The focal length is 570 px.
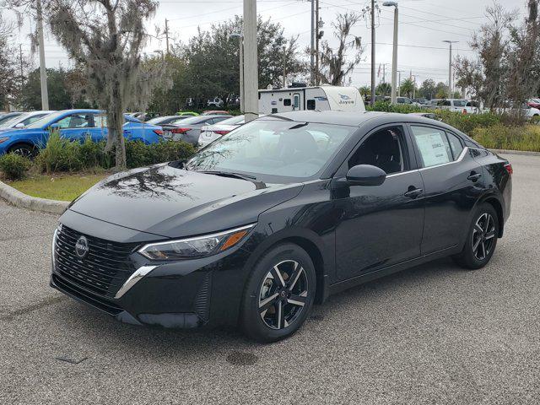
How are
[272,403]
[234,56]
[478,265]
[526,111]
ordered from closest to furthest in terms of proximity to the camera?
1. [272,403]
2. [478,265]
3. [526,111]
4. [234,56]

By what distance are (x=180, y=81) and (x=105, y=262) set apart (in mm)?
48457

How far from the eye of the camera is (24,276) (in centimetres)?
536

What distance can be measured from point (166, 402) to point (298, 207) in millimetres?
1596

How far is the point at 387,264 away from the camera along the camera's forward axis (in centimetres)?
482

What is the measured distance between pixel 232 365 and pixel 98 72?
929 centimetres

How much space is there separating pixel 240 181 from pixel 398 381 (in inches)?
72.0

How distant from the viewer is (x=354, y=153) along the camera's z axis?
4.66 metres

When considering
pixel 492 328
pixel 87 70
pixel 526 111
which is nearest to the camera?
pixel 492 328

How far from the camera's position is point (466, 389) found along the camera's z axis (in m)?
3.43

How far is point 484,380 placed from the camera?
3.54m

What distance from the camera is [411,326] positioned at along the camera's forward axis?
4.37 metres

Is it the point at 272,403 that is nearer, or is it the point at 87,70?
the point at 272,403

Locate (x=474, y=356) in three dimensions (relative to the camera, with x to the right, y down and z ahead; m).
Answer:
(1.39, 1.04, 3.87)

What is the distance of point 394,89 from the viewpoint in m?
29.0

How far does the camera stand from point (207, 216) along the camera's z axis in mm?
3705

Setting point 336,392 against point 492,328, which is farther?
point 492,328

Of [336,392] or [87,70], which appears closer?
[336,392]

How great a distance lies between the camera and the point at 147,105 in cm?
1250

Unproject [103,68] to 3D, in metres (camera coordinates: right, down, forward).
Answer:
(-3.36, -2.70, 11.52)

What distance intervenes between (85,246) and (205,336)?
1.05 metres

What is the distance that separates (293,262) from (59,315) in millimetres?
1875

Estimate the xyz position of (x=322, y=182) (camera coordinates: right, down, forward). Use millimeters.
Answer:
(400, -150, 4336)
